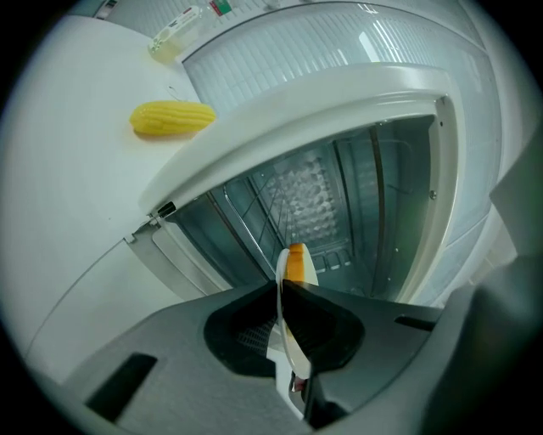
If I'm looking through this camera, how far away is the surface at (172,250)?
11.6 cm

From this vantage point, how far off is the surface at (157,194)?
7.7 cm

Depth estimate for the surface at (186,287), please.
12.7 cm

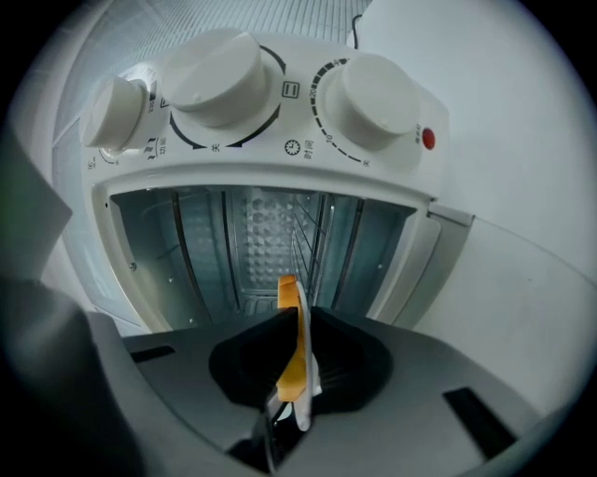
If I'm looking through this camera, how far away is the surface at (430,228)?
8.0 cm

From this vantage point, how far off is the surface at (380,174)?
6.0 cm

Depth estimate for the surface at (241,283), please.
36.7 cm

